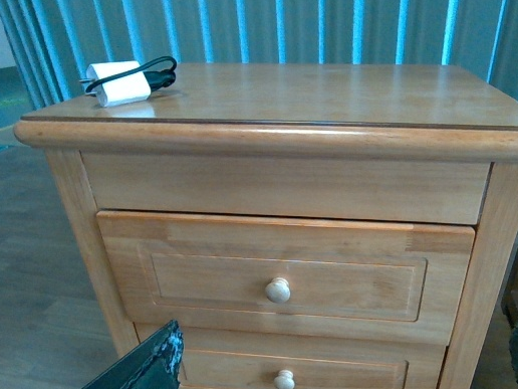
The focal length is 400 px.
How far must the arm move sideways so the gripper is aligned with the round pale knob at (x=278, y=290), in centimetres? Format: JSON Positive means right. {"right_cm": -3.6}
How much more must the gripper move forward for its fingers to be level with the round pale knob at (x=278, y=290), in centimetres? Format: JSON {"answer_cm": 24.8}
